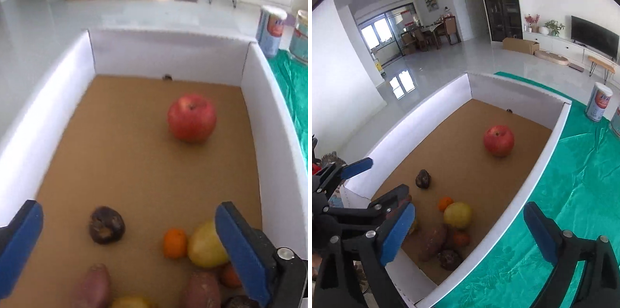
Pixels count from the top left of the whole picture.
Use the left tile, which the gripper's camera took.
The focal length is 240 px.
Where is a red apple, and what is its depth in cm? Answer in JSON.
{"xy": [191, 123], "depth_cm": 30.0}
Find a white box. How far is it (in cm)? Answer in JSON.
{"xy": [274, 98], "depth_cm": 25.1}
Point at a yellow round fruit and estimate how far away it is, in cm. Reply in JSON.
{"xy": [207, 244], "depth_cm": 20.3}
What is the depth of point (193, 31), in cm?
35.7
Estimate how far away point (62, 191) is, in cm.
29.7
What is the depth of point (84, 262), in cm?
23.6
